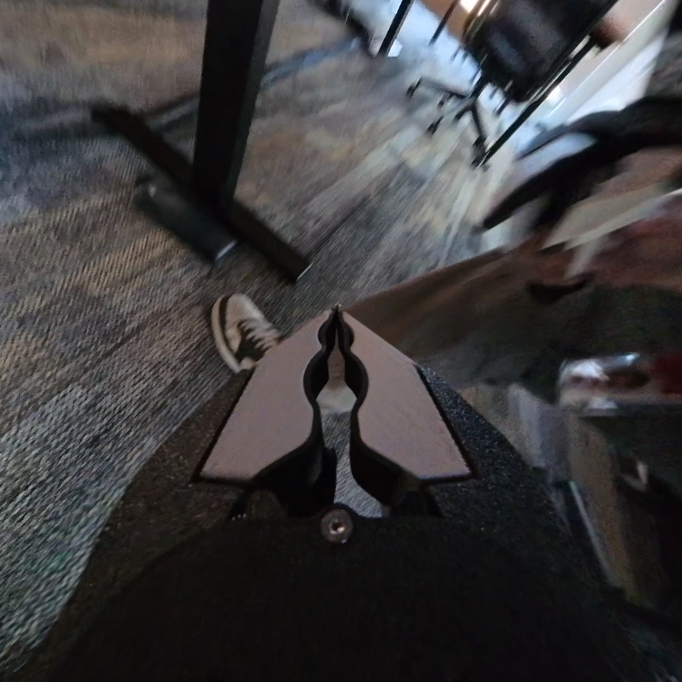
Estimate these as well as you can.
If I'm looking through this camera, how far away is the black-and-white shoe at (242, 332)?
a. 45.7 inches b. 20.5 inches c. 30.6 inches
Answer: b.
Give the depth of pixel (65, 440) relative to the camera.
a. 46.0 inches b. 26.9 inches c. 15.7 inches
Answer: c.
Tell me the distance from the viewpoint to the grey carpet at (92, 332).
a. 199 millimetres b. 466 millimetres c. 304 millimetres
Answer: b.
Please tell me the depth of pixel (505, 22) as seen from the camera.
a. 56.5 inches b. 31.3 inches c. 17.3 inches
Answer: a.
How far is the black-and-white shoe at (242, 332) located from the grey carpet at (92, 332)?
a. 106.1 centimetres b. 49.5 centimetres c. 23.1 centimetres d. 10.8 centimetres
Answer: c.
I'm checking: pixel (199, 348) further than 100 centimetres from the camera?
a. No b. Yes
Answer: a.
